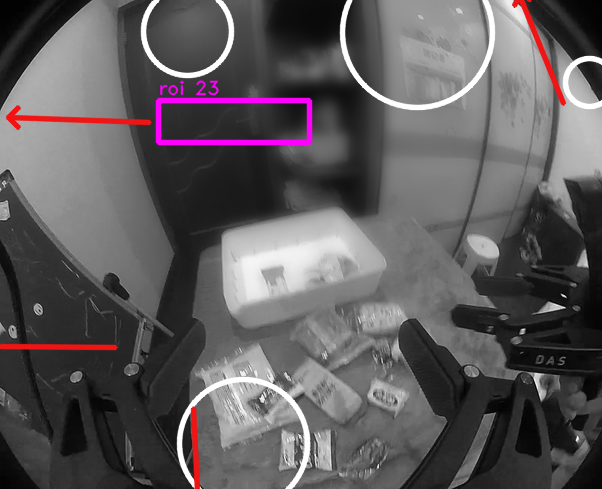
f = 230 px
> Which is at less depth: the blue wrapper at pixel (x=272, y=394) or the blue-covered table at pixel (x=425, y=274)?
blue wrapper
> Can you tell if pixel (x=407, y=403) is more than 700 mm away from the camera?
No.
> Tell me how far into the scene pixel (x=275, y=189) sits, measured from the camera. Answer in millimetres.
1430
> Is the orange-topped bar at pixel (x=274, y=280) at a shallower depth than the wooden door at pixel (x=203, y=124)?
Yes.
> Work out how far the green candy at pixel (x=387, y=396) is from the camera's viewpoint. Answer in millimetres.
303
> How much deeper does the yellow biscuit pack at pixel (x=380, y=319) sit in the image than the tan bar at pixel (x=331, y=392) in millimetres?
105
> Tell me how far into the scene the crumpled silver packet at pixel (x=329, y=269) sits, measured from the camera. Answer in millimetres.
497
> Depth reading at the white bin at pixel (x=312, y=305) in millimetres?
461
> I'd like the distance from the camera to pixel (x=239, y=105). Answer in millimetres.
1084
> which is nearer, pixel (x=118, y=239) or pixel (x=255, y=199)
pixel (x=118, y=239)
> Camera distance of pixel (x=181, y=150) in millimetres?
1152
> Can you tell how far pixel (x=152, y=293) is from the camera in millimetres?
1209
